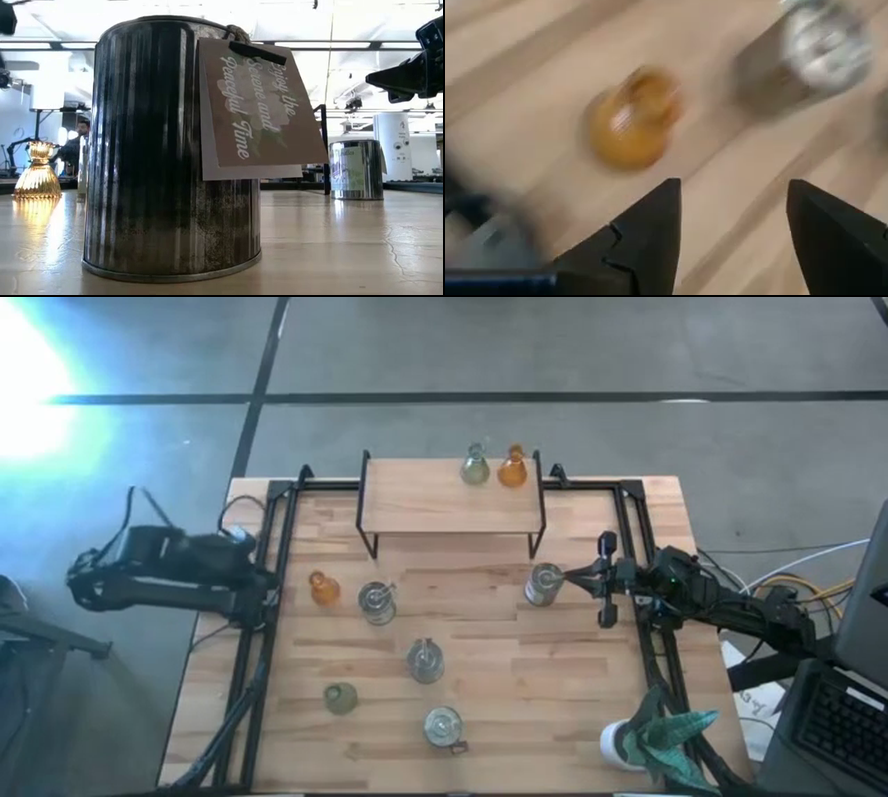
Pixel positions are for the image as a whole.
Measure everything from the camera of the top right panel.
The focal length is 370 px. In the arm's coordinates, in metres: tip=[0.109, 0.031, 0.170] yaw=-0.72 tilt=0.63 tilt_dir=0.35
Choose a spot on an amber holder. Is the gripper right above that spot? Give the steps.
Amber holder: at (634, 117)
Where the gripper would land: (646, 198)
Error right in the picture ≈ -0.014 m
Error up in the picture ≈ 0.049 m
Picture right, in the arm's axes = (cos(yaw), sin(yaw)) = (cos(-0.72), sin(-0.72)) = (0.752, -0.659)
Picture up, in the arm's axes = (-sin(yaw), cos(yaw)) = (0.659, 0.752)
Move = error right × picture right + error up × picture up = -0.014 × (0.752, -0.659) + 0.049 × (0.659, 0.752) = (0.022, 0.046) m
Target = tip + move = (0.109, 0.031) + (0.022, 0.046) = (0.131, 0.077) m
Length of the move = √(0.022² + 0.046²) = 0.051 m
Lined up (within 0.02 m)? 0.051 ≥ 0.02, so no
